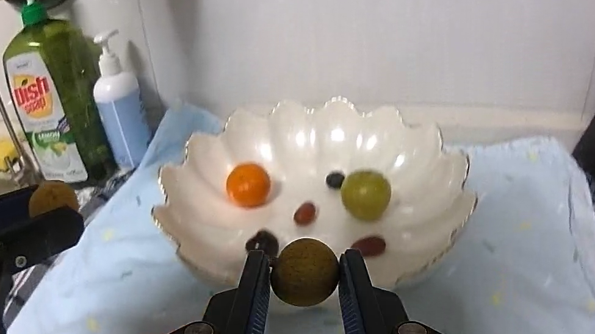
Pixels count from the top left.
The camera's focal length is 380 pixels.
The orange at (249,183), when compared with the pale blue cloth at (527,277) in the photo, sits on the left.
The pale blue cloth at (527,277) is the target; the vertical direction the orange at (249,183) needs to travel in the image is down.
